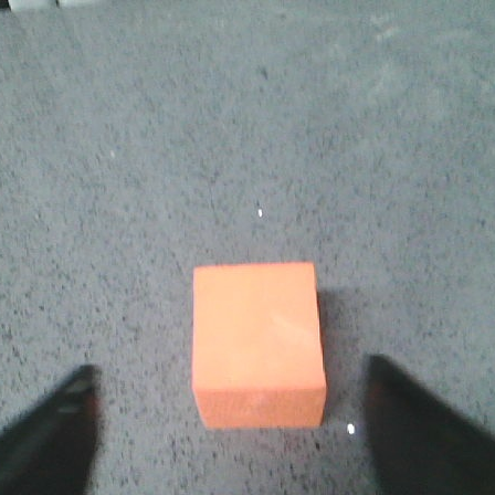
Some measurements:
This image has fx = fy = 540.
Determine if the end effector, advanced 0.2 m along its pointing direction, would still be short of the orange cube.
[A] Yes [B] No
[B]
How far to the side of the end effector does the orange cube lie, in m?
Right: 0.008 m
